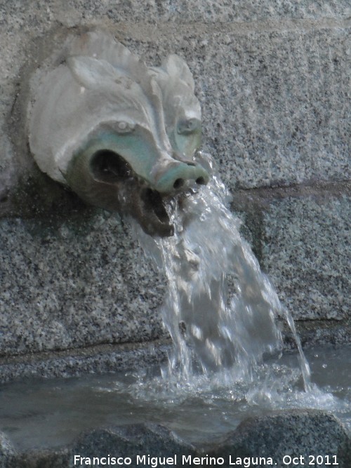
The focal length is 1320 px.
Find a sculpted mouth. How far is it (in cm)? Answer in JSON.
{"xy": [130, 193], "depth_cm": 190.8}
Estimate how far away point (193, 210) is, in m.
1.957
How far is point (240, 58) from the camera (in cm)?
218.3
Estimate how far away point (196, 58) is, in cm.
214.6
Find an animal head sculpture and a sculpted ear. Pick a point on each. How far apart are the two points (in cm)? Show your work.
Animal head sculpture: pixel (118, 128), depth ≈ 187.5 cm
Sculpted ear: pixel (91, 71), depth ≈ 194.1 cm
Gap in the image plane ≈ 9.9 cm
Depth gap = 194.1 − 187.5 = 6.6 cm
Total distance = √(gap in the image plane² + depth gap²) = √(9.9² + 6.6²) = 11.9 cm
